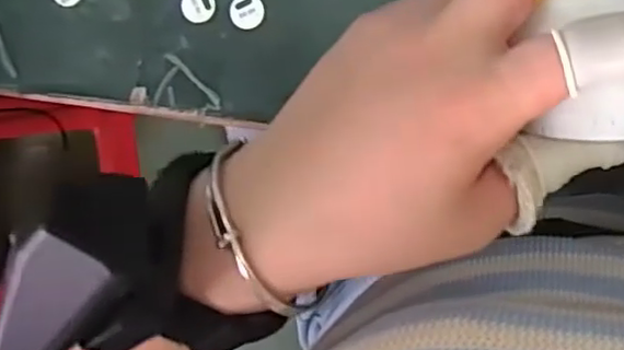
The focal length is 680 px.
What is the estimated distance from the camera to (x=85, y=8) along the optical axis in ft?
1.241

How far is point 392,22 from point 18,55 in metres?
0.246

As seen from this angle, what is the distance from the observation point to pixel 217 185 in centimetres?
23.6

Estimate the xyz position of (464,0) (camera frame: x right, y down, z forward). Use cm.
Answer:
(4.7, -5.3, 20.0)

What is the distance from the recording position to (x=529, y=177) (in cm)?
21.3

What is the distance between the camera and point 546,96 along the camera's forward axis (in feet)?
0.588

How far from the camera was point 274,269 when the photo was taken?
227mm

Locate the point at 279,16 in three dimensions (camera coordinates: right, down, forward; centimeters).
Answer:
(-1.5, -7.9, 34.2)

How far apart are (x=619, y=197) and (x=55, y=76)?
0.310m

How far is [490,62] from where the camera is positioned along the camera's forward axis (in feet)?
0.623

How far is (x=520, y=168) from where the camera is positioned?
213mm

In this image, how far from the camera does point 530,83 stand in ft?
0.591

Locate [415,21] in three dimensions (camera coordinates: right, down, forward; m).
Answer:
(0.033, -0.050, 0.215)

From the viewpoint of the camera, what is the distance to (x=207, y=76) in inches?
14.07

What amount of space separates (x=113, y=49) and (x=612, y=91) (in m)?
0.259
